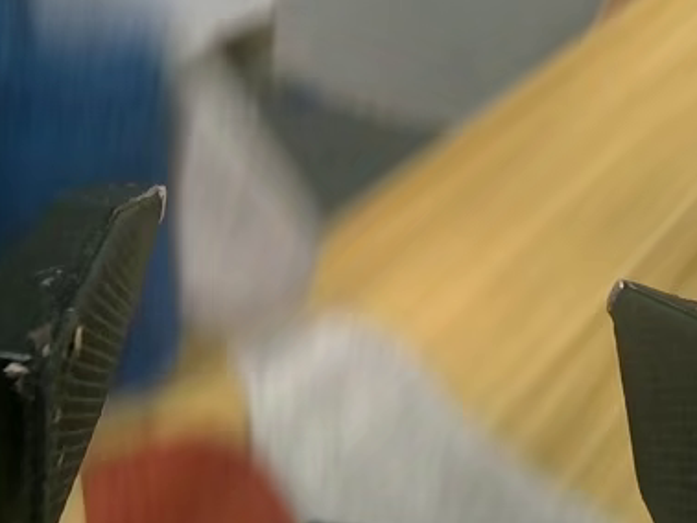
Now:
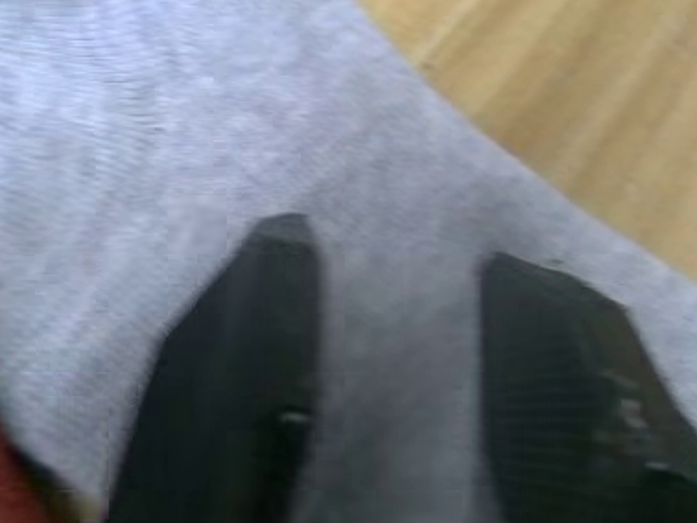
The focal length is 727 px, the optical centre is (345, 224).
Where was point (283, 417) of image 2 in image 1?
on the gripper
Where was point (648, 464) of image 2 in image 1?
on the gripper
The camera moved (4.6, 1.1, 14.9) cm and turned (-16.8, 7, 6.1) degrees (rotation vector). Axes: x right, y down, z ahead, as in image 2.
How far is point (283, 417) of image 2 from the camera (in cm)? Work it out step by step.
Same point in image 1: it moves with the camera, so can't triangulate
Depth by eye ≈ 6.5 cm
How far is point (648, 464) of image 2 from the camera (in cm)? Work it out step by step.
Same point in image 1: it moves with the camera, so can't triangulate
Depth by eye ≈ 6.4 cm
